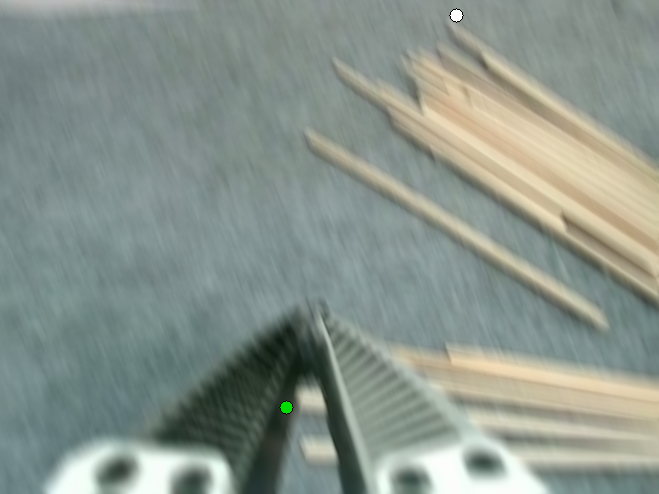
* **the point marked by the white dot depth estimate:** 0.38 meters
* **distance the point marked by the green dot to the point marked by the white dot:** 0.37 meters
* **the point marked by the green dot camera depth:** 0.11 meters
